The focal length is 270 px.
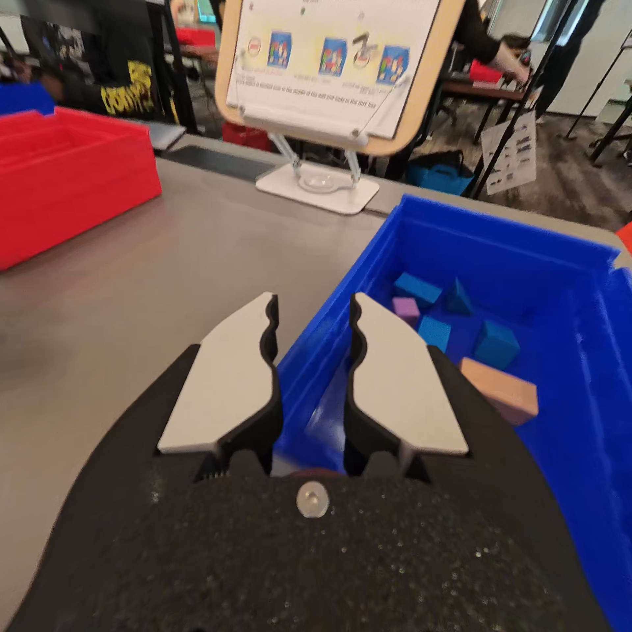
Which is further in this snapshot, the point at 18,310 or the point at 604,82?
the point at 604,82

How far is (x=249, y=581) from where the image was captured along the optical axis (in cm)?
4.0

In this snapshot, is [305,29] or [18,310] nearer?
[18,310]

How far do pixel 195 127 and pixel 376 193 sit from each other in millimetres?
927

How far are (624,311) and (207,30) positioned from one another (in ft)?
11.91

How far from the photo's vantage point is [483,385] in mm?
226

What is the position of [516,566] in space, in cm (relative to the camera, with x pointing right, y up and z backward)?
(3.2, -4.0, -4.2)

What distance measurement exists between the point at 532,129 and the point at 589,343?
222.7 cm

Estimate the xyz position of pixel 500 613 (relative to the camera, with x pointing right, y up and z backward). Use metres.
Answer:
(0.026, -0.042, -0.038)

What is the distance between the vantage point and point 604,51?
4.10 metres

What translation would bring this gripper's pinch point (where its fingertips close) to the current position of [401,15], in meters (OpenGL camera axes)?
(0.109, 0.372, -0.194)

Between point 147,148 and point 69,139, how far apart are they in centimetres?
19.8

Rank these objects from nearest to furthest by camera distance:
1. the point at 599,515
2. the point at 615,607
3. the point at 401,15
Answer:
1. the point at 615,607
2. the point at 599,515
3. the point at 401,15

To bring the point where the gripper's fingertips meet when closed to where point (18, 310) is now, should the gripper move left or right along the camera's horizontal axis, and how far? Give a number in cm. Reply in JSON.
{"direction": "left", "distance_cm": 32.5}

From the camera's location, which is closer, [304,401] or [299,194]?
[304,401]

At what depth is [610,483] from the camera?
0.16 meters

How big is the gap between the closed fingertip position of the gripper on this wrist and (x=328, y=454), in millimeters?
105

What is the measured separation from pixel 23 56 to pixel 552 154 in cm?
452.1

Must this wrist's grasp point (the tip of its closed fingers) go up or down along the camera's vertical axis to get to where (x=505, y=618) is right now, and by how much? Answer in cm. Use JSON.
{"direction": "down", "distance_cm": 5.2}

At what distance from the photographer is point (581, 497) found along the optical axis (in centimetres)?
17.3

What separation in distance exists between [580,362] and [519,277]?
0.381 ft

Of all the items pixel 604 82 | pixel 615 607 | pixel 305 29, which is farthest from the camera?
pixel 604 82

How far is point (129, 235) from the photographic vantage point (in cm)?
40.0

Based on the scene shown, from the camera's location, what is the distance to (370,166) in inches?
81.89

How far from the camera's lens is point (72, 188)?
35.7 centimetres

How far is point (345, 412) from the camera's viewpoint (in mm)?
76

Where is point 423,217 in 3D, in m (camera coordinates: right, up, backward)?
(0.127, 0.117, -0.315)
